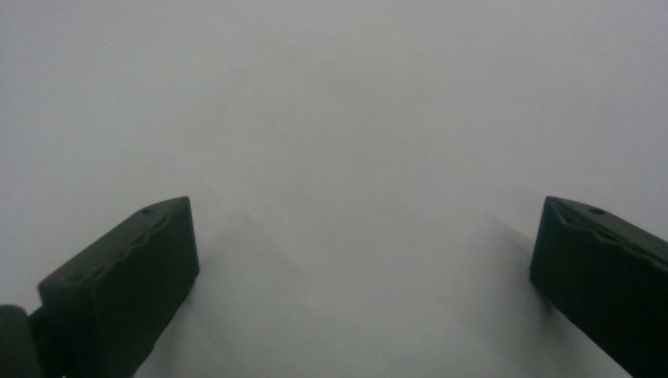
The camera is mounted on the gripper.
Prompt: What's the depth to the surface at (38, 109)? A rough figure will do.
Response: about 120 millimetres

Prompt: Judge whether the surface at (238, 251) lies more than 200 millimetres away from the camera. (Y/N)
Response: N

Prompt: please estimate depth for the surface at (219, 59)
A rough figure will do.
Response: about 131 millimetres

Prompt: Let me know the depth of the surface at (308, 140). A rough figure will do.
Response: about 114 millimetres

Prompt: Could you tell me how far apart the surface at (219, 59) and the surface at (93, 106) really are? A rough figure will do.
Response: about 48 millimetres

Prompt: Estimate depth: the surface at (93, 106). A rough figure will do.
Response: about 121 millimetres

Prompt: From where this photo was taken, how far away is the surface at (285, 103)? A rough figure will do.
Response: about 122 millimetres

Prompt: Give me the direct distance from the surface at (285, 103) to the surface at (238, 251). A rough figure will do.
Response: about 55 millimetres

